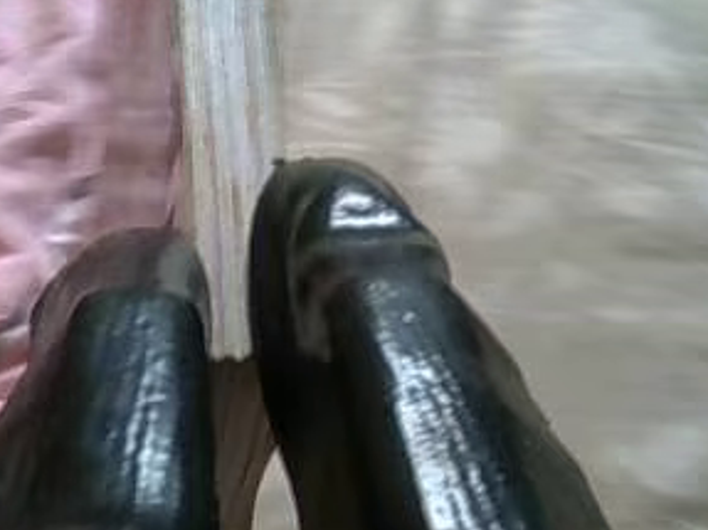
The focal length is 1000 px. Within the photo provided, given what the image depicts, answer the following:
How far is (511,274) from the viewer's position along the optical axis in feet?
1.448

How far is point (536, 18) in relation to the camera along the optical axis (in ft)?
1.765

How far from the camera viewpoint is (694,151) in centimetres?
48.5

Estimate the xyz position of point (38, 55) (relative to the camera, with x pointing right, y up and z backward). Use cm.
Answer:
(-16.1, 10.6, -48.8)

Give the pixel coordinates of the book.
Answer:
(220,28)

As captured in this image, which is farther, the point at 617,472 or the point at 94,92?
the point at 94,92

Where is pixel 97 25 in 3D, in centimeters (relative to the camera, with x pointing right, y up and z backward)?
(-13.1, 12.1, -49.2)

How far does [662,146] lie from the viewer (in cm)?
48.7

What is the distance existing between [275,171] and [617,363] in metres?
0.344

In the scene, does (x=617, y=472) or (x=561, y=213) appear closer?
(x=617, y=472)

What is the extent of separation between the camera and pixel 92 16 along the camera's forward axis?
0.496m

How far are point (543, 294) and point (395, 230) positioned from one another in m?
0.363

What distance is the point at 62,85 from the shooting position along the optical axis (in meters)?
0.467

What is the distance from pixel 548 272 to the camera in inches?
17.44

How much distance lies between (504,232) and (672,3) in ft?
0.593

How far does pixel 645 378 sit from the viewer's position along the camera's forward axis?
0.412 m

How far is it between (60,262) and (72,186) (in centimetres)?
4.5

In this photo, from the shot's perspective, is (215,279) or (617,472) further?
(617,472)
